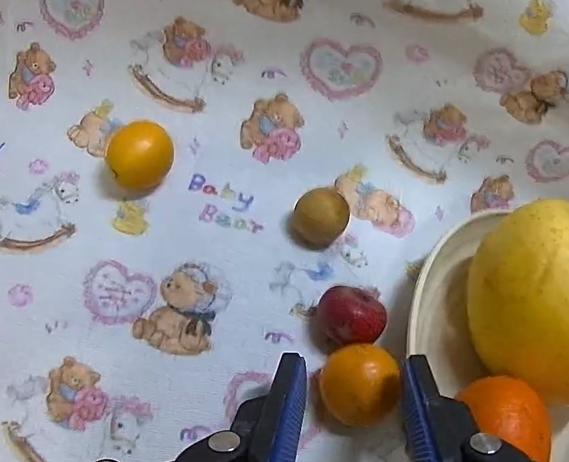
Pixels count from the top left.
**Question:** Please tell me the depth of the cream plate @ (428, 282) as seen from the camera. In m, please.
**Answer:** 0.156 m

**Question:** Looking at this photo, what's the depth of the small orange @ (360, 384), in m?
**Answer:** 0.122 m

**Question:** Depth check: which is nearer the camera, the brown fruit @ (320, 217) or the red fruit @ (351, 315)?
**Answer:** the red fruit

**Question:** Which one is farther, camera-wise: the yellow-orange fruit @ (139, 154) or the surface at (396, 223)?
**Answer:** the surface at (396, 223)

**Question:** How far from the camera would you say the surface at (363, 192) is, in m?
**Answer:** 0.204 m

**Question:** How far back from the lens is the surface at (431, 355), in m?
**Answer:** 0.155 m

